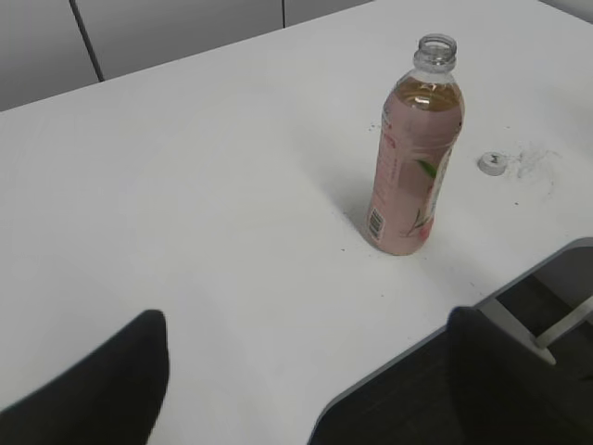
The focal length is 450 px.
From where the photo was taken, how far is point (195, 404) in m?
0.323

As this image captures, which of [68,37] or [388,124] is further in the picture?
[68,37]

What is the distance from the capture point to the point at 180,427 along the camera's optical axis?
31.2 cm

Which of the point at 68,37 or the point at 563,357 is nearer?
the point at 68,37

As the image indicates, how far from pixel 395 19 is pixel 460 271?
558mm

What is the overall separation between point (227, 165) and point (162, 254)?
13.4 centimetres

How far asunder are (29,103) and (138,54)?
168 mm

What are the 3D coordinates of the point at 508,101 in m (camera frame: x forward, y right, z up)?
(0.608, 0.281, 0.140)

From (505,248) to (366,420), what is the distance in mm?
655

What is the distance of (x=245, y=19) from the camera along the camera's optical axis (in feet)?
2.480

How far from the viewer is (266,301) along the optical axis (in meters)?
0.381

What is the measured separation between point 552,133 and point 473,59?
20.7cm

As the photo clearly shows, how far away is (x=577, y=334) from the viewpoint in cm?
104.9

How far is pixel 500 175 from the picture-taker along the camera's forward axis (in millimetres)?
509

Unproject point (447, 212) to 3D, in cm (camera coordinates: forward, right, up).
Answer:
(46.7, 15.5, -0.5)

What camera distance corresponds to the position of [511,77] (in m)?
0.661

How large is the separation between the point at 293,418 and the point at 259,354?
53 mm

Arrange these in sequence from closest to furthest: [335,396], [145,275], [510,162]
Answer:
[335,396] → [145,275] → [510,162]

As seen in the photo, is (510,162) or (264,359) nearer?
(264,359)

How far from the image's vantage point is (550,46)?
721 millimetres

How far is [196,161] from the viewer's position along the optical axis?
1.664 ft

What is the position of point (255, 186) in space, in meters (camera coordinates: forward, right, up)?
(0.479, -0.043, 0.022)

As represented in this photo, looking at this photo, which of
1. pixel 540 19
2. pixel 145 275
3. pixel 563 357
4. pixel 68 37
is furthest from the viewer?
pixel 563 357
